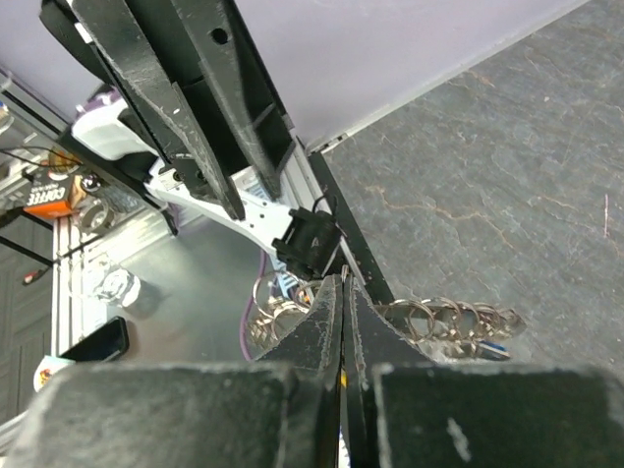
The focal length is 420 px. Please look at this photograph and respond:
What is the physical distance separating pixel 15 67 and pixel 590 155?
2.698 feet

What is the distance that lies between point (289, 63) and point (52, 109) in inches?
14.55

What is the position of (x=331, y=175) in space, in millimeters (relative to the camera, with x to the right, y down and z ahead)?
(38, -106, 772)

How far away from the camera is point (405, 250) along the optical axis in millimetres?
643

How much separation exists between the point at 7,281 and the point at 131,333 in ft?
6.720

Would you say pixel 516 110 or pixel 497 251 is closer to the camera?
pixel 497 251

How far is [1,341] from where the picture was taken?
2156mm

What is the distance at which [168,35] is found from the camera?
0.652ft

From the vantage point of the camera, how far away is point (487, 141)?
0.675 meters

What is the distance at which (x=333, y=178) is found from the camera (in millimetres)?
768

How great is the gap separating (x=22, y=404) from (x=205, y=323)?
167.9 cm

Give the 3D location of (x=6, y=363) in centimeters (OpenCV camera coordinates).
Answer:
(-140.6, 59.9, 207.2)

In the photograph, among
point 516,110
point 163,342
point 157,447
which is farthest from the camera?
point 163,342

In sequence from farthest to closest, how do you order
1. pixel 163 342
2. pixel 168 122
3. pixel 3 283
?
pixel 3 283, pixel 163 342, pixel 168 122

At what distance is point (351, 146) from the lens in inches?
30.94

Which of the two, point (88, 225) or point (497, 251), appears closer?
point (497, 251)

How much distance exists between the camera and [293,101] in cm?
78.9

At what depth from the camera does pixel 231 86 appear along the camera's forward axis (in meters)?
0.182

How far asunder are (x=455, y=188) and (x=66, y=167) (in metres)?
0.678

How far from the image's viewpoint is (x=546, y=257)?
0.551m

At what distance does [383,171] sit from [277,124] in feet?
1.715

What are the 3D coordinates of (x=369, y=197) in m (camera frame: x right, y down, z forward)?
(0.100, -0.063, 0.716)
